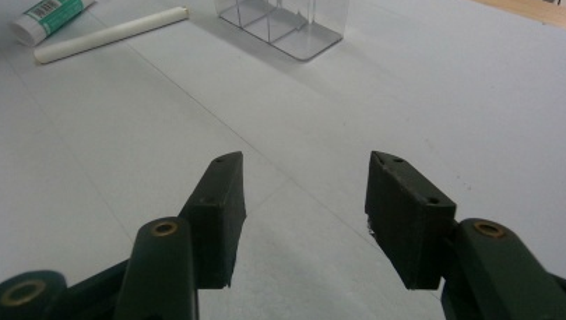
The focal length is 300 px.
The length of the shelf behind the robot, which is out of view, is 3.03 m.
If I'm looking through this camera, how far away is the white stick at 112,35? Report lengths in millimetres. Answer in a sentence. The depth of the white stick at 112,35 is 285 mm.
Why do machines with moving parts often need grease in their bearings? Grease reduces friction and wear so the parts can turn smoothly.
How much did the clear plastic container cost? I can't tell its price.
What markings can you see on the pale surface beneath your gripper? Thin, faint straight lines run across the surface.
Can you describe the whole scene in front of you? My two dark gripper fingers are open over a pale, flat surface with nothing between them. Toward the far side there is a clear plastic container with compartments, and at the upper left are a white rod and a green and white tube.
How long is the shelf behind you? 3.03 m
